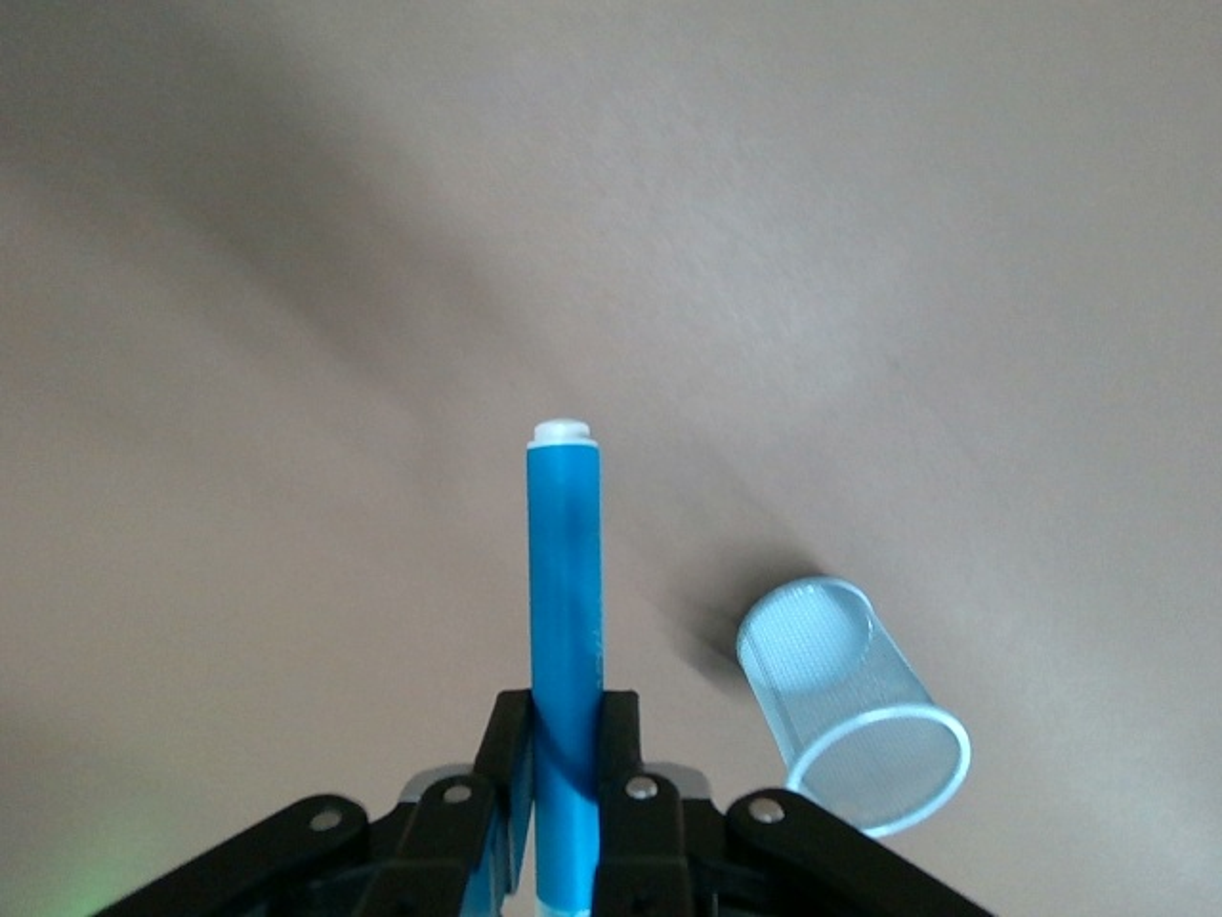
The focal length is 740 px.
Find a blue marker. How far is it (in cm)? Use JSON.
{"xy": [568, 595], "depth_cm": 14.7}
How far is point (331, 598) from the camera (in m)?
0.37
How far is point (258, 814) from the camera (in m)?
0.43
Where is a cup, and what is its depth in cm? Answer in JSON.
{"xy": [850, 709], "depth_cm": 32.4}
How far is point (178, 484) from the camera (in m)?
0.33
